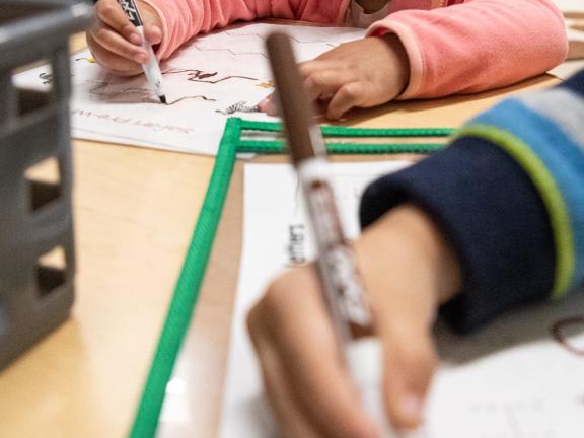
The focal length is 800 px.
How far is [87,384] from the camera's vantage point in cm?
28

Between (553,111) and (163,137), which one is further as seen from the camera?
(163,137)

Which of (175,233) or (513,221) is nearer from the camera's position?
(513,221)

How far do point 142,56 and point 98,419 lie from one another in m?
0.36

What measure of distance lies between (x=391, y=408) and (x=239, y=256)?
141 mm

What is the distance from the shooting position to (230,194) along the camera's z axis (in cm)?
40

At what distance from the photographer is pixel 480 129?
315 millimetres

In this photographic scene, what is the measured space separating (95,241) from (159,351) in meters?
0.11

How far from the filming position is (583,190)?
30 cm

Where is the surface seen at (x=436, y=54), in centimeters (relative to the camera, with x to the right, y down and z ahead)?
(10, -11, 54)

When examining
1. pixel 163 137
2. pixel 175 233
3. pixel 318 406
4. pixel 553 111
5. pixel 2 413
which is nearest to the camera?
pixel 318 406

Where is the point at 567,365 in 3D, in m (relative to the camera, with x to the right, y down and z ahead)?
(0.10, 0.05, 0.28)

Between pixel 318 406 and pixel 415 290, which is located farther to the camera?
pixel 415 290

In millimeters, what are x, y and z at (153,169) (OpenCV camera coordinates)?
(-76, -28, 447)

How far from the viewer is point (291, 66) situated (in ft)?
0.87

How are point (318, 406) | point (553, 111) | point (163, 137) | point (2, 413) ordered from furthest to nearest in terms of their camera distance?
1. point (163, 137)
2. point (553, 111)
3. point (2, 413)
4. point (318, 406)

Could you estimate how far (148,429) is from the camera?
25 centimetres

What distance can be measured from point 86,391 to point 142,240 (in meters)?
0.11

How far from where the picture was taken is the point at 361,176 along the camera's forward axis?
16.8 inches

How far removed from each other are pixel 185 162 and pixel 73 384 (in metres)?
0.20

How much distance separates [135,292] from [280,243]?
7 cm

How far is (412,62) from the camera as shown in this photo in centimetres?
53

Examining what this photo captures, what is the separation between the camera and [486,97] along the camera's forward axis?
22.5 inches
